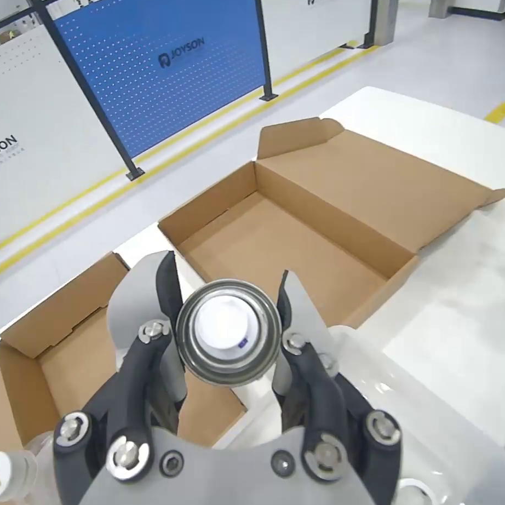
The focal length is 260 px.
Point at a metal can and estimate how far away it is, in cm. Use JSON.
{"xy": [229, 327], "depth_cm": 10.7}
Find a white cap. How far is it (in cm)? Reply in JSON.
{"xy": [5, 476], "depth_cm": 15.4}
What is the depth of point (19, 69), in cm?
139.7
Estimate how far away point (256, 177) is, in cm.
49.5
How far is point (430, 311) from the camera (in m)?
0.337
